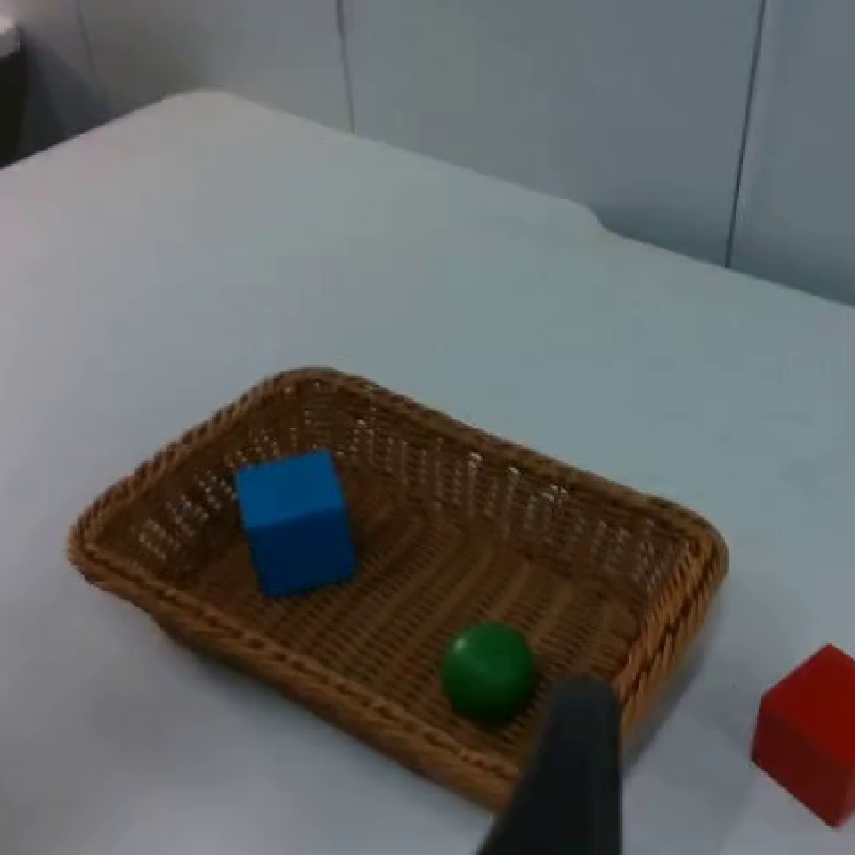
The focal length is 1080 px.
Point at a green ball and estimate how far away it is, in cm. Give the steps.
Location: (487, 668)
Edge pixels: (488, 624), (488, 724)
Span in the image = 724 - 624 = 100 px
Physical span ≈ 4.6 cm
Distance from the camera = focal length · physical span / span in the image = 1080 · 4.6 / 100 = 49.7 cm
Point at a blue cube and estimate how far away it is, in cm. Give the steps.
Location: (293, 506)
Edge pixels: (282, 461), (311, 589)
Span in the image = √((311 - 282)² + (589 - 461)²) = 131 px
Physical span ≈ 7.0 cm
Distance from the camera = focal length · physical span / span in the image = 1080 · 7.0 / 131 = 57.7 cm
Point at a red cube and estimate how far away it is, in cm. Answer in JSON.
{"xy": [836, 725], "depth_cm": 46.6}
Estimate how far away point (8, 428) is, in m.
0.702
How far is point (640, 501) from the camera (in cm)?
55.7
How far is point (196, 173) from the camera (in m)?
0.991
